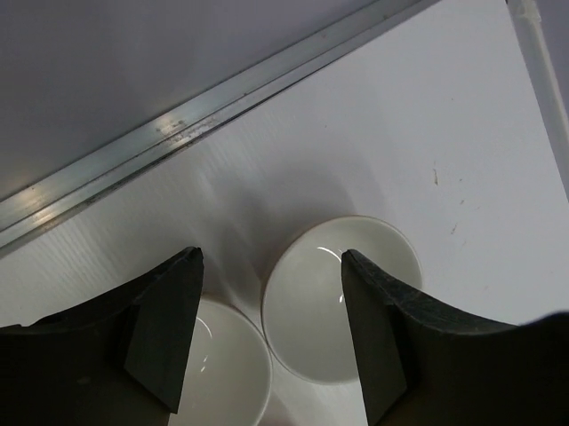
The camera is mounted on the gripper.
From this vantage point, how far off is the surface at <260, 164>, in cm?
26 cm
For this image, determine the depth of the surface at <201, 195>. Answer in cm.
25 cm
If I'm looking through this camera, how far away is the surface at <233, 291>, in cm?
26 cm
From the camera, how far is the surface at <79, 292>, in cm?
23 cm
Farther one, the surface at <478, 177> or the surface at <257, 311>?
the surface at <478, 177>
How far into the scene is the surface at <260, 66>, counting from the camera, in cm?
25 cm
